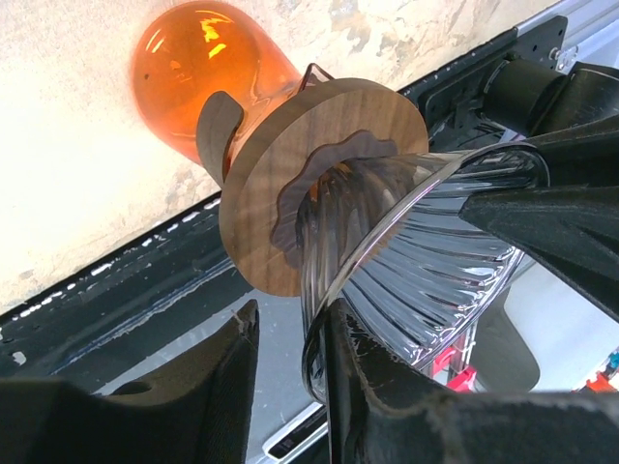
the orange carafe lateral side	left
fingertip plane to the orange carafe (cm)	15.0
